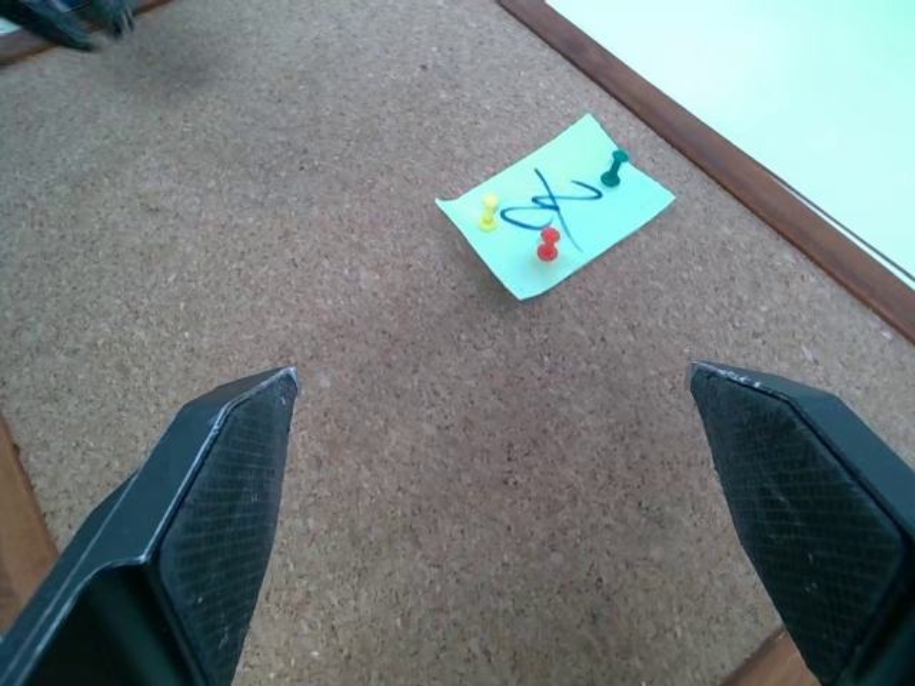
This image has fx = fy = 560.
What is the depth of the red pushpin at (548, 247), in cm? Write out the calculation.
True size ≈ 1.3 cm
Edge pixels: (546, 260), (552, 226)
Size in the image = √((552 − 546)² + (260 − 226)²) = 35 px
Depth = focal length × true size ÷ size in the image = 560 × 1.3 ÷ 35 = 20.8 cm
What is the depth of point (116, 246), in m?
0.216
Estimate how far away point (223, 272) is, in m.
0.211
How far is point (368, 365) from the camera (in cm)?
19.3
